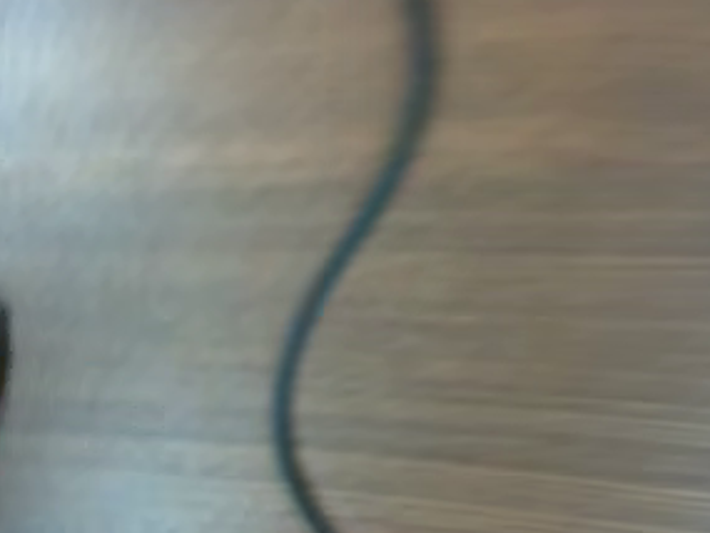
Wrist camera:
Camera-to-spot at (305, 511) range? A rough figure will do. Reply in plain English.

From where the picture was taken, the spot at (305, 511) is about 25 cm away.

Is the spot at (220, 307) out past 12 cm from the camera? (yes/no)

Yes.

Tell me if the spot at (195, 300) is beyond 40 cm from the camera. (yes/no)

No.

